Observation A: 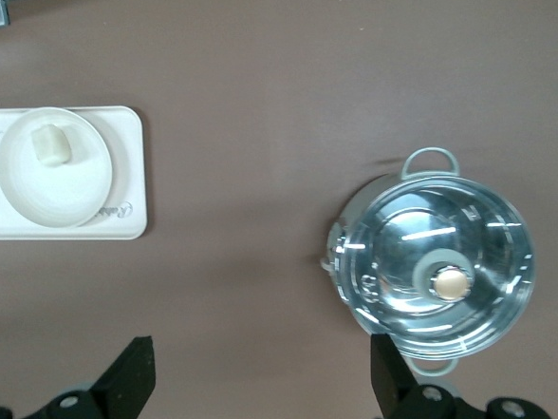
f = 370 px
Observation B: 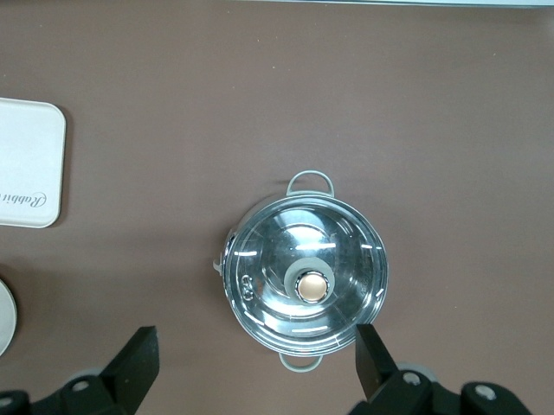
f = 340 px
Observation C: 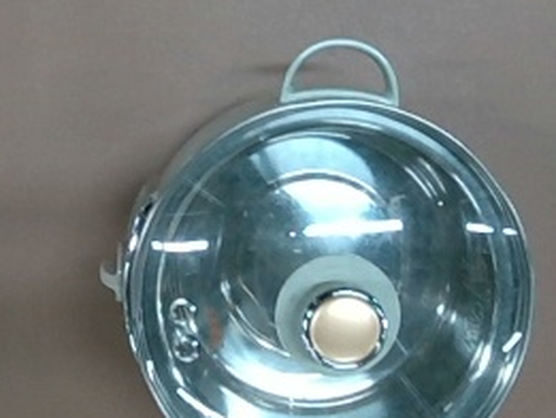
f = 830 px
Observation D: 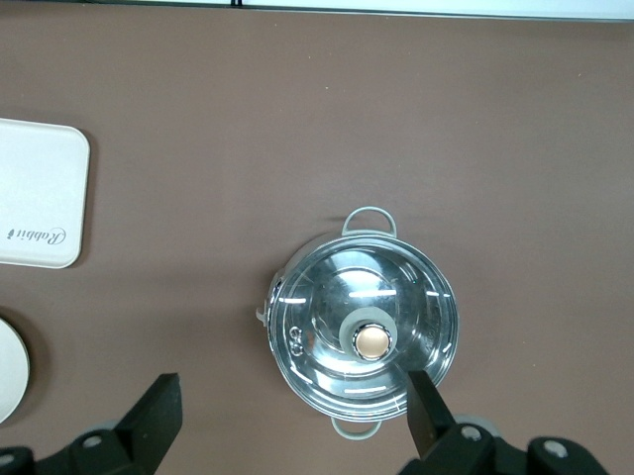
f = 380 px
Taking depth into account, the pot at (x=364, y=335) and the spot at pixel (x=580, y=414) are 471 millimetres apart.
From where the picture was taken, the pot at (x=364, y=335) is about 438 millimetres away.
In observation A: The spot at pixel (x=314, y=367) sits 628 millimetres from the camera.
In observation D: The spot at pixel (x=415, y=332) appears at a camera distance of 566 millimetres.
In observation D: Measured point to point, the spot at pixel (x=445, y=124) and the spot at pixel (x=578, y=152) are 227 millimetres apart.
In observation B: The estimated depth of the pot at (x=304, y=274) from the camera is 443 millimetres.
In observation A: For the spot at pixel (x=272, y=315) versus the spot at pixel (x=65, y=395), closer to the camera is the spot at pixel (x=65, y=395).
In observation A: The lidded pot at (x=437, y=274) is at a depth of 416 millimetres.
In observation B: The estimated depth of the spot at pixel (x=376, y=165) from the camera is 621 millimetres.
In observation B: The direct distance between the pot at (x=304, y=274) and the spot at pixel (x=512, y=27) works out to 615 millimetres.
